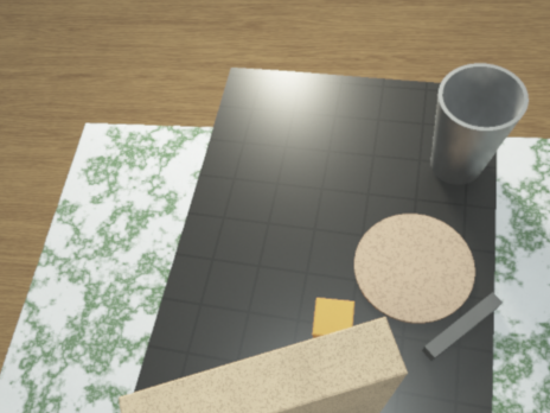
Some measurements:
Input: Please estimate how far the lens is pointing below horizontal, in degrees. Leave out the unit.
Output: 60
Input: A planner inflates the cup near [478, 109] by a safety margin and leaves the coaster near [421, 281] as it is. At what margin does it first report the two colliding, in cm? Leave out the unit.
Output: 4.2
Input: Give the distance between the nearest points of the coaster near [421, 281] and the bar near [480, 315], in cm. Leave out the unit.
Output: 0.8
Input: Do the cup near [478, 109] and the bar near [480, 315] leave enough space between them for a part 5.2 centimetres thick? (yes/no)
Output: Yes.
